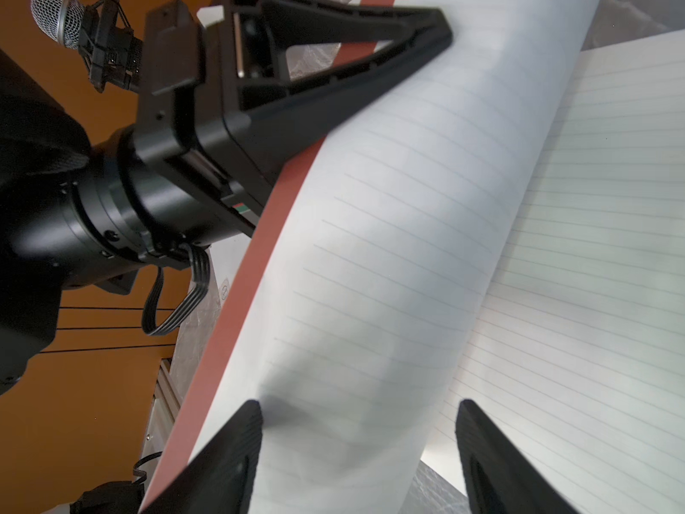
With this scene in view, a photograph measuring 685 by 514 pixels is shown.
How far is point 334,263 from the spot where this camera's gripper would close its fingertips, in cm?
4.8

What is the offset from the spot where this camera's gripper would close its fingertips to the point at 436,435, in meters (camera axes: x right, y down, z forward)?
(0.058, 0.064, 0.099)

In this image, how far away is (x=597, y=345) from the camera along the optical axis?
0.141 meters

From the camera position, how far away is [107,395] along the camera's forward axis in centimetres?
59.2

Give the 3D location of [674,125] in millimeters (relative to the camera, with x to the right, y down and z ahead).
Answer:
(164, -60, 131)

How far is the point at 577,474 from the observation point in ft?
0.460

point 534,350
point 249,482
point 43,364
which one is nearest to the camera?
point 249,482

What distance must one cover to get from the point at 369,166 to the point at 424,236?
0.093ft

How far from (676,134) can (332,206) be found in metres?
0.175

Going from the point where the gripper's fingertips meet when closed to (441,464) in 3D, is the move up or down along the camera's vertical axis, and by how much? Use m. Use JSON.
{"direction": "down", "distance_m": 0.079}

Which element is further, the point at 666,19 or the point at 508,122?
the point at 666,19

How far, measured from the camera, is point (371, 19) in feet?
0.315

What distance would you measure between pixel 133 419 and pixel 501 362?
0.742 m

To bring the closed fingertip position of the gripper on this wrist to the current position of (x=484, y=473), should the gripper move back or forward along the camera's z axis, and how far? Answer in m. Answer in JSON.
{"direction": "back", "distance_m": 0.021}

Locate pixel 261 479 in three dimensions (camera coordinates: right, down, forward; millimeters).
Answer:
(-28, 72, 104)

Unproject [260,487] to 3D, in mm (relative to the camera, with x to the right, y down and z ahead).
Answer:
(-28, 75, 104)

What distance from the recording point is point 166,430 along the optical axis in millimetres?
561

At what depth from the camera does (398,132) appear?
0.094 meters

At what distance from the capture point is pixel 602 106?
152 mm

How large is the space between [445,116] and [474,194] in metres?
0.026

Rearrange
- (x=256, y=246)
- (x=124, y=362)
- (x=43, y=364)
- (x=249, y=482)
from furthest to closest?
1. (x=124, y=362)
2. (x=43, y=364)
3. (x=256, y=246)
4. (x=249, y=482)

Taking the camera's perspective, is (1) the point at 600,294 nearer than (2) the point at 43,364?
Yes

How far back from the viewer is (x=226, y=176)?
109 mm

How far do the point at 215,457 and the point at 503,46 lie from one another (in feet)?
0.467

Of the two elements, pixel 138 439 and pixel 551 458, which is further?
pixel 138 439

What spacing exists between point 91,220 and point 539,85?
0.194m

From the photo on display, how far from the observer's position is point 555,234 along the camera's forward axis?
0.525 ft
